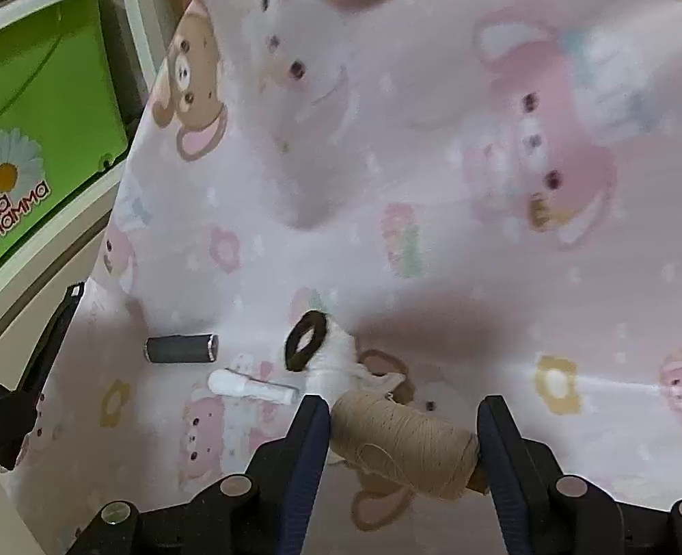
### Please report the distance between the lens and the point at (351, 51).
The camera is 6.0 inches from the point at (351, 51).

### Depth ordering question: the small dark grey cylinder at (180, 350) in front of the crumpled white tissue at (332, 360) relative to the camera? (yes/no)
no

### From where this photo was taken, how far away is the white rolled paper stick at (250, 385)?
8.7 inches from the camera.

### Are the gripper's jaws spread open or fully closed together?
The gripper's jaws are open.

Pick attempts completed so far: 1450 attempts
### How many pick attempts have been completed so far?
1450 attempts

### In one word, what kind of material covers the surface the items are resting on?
Fabric

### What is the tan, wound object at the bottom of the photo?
A spool of thread

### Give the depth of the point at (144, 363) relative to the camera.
It's 10.0 inches away.

